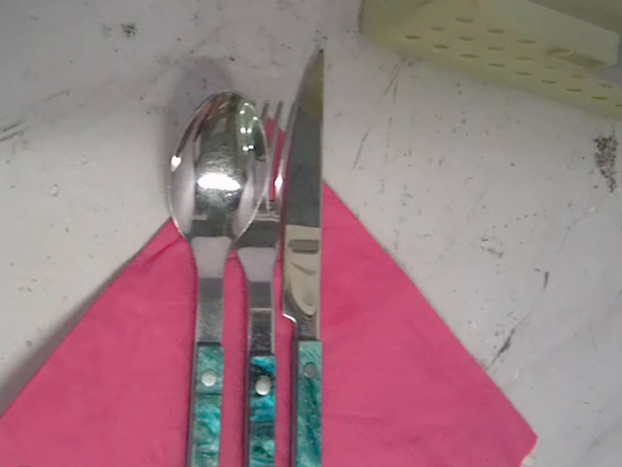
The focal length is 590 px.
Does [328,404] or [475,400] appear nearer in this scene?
[328,404]

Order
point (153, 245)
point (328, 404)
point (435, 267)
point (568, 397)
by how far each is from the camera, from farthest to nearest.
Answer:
point (568, 397) > point (435, 267) > point (328, 404) > point (153, 245)

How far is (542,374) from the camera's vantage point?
34.3 cm

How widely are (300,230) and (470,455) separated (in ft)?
0.429

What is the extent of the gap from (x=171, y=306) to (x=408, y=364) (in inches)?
4.61

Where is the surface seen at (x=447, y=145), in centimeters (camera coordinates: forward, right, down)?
(31.4, 6.2, -4.2)

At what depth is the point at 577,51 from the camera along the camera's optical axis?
23.5 centimetres

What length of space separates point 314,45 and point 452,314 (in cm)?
13.8

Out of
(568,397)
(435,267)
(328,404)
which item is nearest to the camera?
(328,404)

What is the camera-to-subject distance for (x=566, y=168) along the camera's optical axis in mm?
348

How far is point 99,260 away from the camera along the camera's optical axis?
0.237m

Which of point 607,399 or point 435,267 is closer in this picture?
point 435,267

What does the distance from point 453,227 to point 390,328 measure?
5.8 centimetres

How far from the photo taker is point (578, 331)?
35.3cm

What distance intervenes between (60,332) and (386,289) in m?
0.149

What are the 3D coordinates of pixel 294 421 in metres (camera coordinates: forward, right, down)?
(0.272, -0.011, 0.075)

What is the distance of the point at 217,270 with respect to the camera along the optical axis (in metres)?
0.253

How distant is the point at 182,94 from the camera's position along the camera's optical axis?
25.1 centimetres

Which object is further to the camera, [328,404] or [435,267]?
[435,267]

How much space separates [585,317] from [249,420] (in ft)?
0.623

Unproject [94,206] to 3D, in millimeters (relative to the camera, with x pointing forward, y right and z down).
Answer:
(235, -91, -10)

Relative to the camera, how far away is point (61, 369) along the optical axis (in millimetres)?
224

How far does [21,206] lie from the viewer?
0.221m
